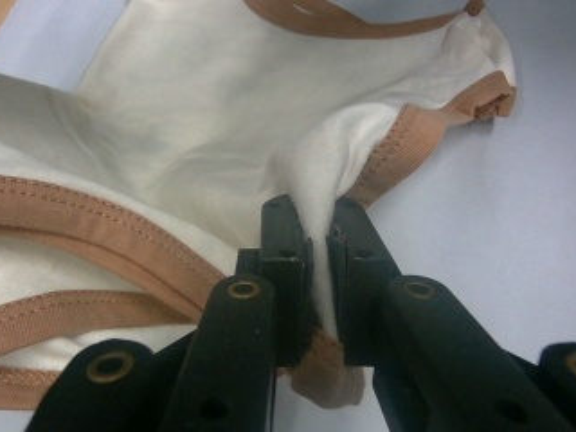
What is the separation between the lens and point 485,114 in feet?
0.545

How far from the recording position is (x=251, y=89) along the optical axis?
21.2 cm

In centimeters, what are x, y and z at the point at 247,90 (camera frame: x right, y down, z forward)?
(-2.2, -6.8, 21.2)

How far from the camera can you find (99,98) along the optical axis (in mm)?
233

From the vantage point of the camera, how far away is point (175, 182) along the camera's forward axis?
19.0 centimetres

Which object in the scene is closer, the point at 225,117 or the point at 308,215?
the point at 308,215

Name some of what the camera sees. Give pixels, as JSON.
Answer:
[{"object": "tan binding", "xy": [26, 204]}]

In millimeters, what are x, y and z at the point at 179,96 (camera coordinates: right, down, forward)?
(-63, -69, 221)

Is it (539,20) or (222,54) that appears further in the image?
(222,54)

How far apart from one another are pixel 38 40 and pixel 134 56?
103mm

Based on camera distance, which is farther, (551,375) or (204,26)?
(204,26)

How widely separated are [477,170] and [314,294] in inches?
4.43

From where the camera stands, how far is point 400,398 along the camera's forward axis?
0.219ft

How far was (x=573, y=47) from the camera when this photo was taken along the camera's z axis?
0.590 feet

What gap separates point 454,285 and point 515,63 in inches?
4.32

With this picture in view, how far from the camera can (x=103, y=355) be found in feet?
0.189

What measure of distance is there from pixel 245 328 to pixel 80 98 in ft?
0.748

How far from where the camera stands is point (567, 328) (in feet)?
0.453
